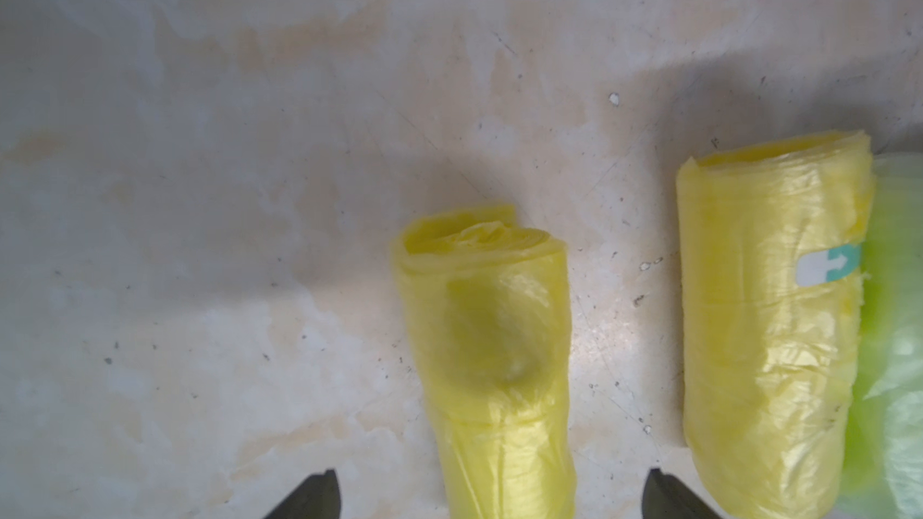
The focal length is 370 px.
distance from camera to the yellow roll at (774, 203) (millimetres)? Answer: 106
Compute the up-down displacement of the yellow roll at (774, 203) from the gripper's pointing axis in the end effector's frame. In millimetres, please. Answer: up by 59
How far do I shift left or right to line up with the yellow roll at (774, 203) (millimetres)? Answer: right by 85
